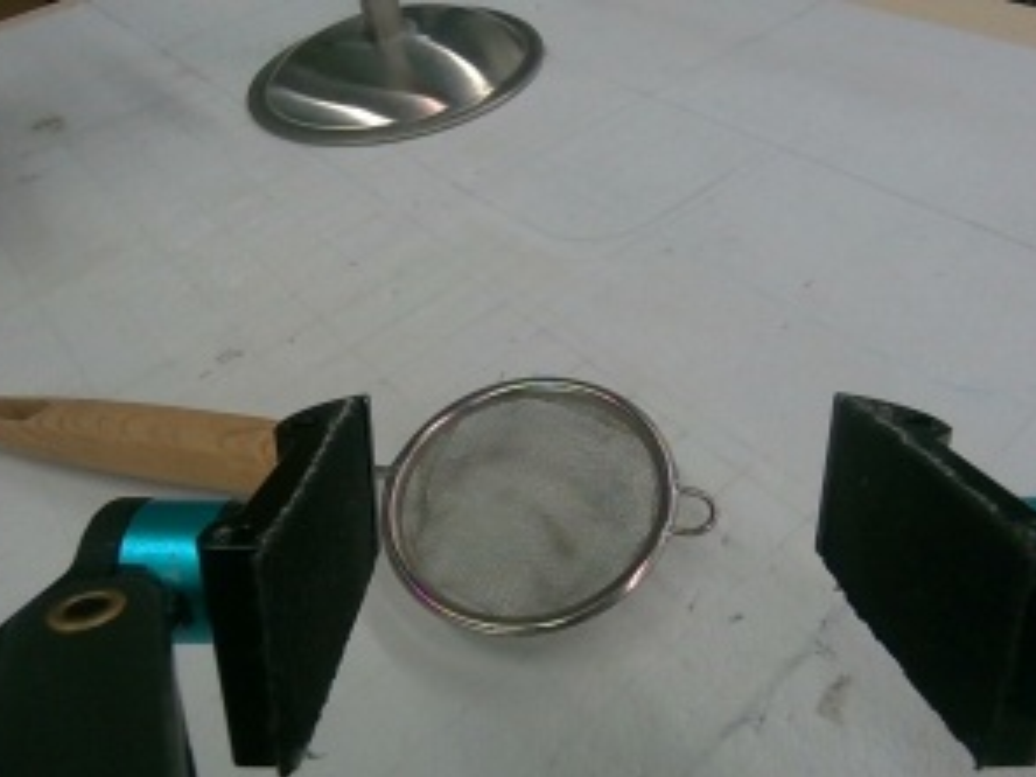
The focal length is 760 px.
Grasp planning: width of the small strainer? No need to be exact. Around 7 centimetres
